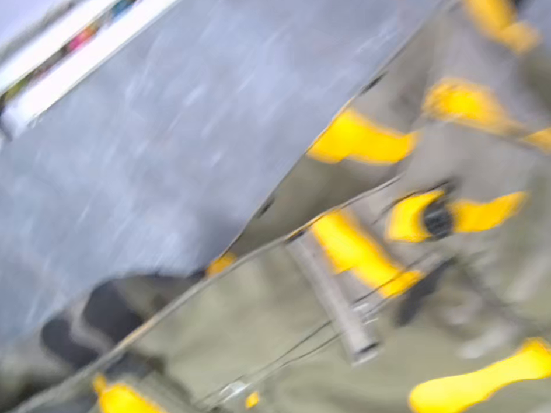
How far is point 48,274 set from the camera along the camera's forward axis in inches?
9.88

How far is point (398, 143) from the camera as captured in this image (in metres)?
0.202

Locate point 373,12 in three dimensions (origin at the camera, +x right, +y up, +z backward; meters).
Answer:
(0.053, 0.096, -0.211)

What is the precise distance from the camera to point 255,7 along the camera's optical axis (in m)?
0.226

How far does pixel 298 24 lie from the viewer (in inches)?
8.68

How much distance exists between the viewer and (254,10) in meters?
0.226

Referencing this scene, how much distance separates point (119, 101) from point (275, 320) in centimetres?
14.4

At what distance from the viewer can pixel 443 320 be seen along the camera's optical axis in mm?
164

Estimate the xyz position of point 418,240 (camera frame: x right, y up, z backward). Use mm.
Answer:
(66, -14, -171)

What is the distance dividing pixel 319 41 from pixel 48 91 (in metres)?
0.158

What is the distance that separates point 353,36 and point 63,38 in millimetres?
185

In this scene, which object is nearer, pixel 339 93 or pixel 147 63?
pixel 339 93

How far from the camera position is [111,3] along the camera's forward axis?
293mm

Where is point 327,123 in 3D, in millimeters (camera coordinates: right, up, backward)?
(29, 41, -217)

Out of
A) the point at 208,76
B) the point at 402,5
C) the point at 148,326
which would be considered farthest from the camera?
the point at 208,76

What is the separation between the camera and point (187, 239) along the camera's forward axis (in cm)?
23.4

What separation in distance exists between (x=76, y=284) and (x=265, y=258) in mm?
132

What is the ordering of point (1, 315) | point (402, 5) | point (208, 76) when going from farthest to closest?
point (1, 315), point (208, 76), point (402, 5)

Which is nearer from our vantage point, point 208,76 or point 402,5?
point 402,5

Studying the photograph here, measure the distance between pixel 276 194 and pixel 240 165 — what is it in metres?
0.025

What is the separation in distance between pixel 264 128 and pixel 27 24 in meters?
0.171

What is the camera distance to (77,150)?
0.810 feet
